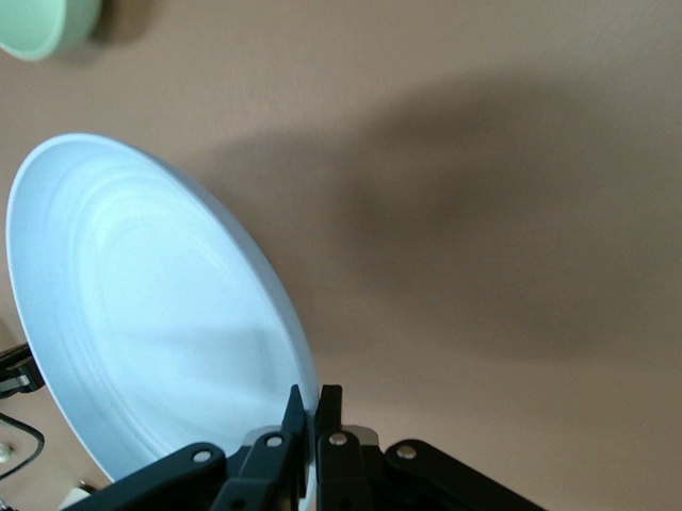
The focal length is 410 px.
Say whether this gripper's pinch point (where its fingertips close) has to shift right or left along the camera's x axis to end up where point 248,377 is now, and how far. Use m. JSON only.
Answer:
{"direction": "left", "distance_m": 0.037}

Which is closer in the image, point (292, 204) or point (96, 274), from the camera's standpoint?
point (96, 274)

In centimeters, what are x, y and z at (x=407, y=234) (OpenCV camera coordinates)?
(4.8, -1.7, 31.2)

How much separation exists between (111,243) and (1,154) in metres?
0.423

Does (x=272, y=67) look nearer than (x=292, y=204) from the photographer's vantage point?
Yes

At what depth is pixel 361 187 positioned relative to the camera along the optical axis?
1.032ft

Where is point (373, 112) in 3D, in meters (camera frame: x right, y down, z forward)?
(0.021, -0.101, 0.288)

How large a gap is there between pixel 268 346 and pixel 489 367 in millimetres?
209

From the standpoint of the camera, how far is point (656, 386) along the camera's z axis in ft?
0.922

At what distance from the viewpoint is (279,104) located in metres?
0.316

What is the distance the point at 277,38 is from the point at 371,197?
13.3 centimetres

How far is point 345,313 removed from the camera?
371mm

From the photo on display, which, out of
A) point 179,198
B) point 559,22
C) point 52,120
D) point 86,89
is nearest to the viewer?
point 179,198

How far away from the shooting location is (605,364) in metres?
0.290

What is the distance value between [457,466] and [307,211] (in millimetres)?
265

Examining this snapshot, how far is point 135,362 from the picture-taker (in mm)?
244

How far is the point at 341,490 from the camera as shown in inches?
3.49

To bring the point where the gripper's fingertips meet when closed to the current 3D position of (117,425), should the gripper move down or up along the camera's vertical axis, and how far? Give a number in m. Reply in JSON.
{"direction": "down", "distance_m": 0.041}

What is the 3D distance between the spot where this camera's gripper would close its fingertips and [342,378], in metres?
0.247

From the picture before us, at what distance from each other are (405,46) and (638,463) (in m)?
0.347

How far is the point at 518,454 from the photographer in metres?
0.351

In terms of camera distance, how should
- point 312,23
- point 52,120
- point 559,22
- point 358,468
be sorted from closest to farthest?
point 358,468 → point 559,22 → point 312,23 → point 52,120

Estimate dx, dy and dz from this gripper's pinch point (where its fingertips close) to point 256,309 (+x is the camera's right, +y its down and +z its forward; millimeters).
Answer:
(-30, -35, 28)

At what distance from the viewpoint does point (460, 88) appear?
25.9 cm

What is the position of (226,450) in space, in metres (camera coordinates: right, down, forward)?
(-0.063, 0.104, 0.220)

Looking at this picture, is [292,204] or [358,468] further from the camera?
[292,204]

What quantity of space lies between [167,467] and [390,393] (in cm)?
30.6
